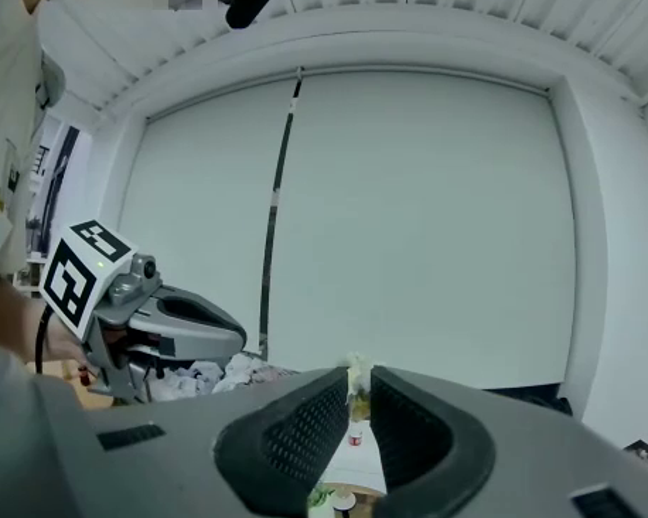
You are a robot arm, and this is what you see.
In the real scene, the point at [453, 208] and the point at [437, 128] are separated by 19.1 in, point to point.
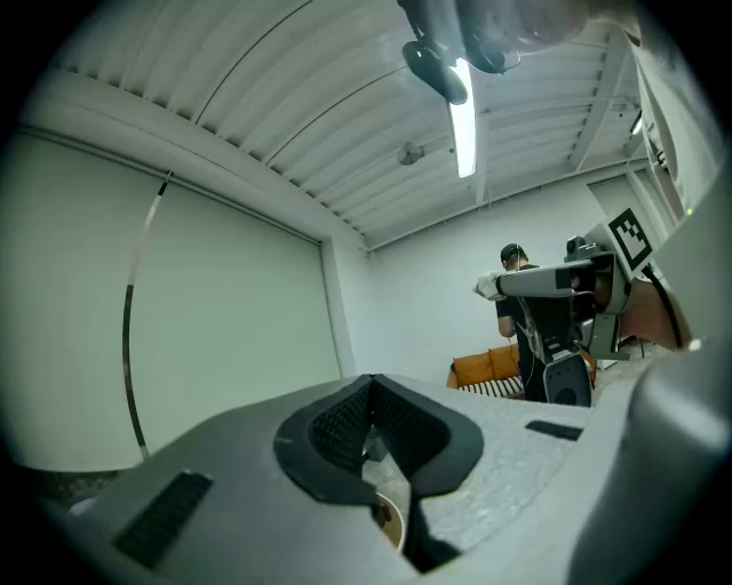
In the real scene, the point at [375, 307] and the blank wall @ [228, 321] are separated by 76.8 in, point to point.
